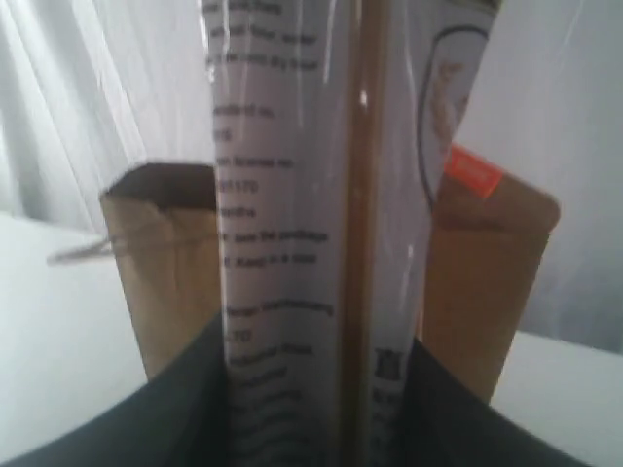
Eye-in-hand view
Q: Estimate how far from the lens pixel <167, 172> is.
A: 376 mm
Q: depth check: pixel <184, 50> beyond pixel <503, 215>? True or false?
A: true
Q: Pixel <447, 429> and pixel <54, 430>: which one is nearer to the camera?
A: pixel <447, 429>
